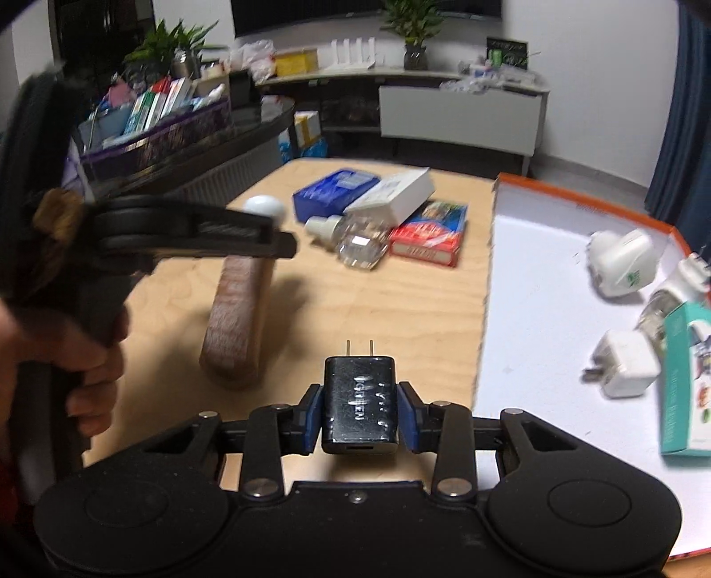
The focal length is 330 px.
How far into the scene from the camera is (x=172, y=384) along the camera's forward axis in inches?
8.18

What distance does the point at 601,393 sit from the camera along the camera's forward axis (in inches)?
6.88

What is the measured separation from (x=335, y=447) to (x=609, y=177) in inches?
76.61

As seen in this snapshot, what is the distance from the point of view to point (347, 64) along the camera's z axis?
1.309 m

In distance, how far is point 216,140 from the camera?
456 mm

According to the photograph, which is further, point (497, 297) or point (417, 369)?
point (497, 297)

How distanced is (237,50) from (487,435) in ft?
5.917

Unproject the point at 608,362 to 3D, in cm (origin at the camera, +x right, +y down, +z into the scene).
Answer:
(16.4, 3.3, 16.8)

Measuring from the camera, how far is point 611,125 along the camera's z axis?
1082mm

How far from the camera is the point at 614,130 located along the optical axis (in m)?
1.091

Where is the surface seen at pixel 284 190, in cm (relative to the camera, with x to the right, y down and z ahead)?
(-9.6, -16.2, 41.2)

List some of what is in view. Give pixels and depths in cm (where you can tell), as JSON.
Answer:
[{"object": "wooden worktop", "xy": [378, 307], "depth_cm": 24.7}, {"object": "teal box", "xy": [685, 378]}, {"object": "brown bottle", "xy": [238, 320], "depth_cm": 18.2}, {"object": "black charger", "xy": [359, 403], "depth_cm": 12.6}]

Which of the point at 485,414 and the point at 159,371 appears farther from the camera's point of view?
the point at 159,371

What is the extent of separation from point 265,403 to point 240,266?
8.6cm

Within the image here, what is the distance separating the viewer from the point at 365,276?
272 millimetres

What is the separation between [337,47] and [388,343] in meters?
1.719

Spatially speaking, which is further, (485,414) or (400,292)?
(400,292)

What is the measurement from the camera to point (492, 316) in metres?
0.232
